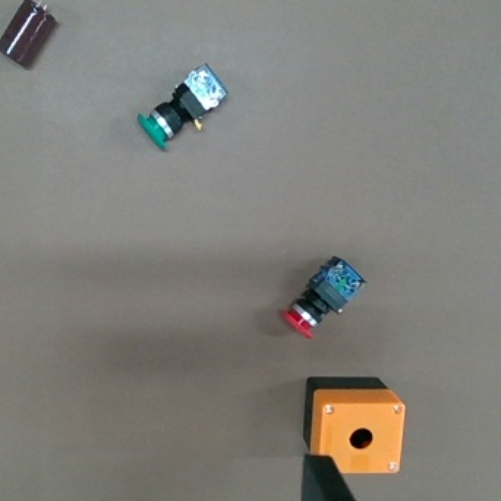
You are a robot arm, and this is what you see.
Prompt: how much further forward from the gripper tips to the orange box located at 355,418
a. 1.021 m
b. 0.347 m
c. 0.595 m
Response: b. 0.347 m

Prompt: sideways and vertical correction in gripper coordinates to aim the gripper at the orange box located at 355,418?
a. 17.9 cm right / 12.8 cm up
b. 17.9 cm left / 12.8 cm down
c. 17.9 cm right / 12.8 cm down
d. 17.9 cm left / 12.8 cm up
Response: c. 17.9 cm right / 12.8 cm down

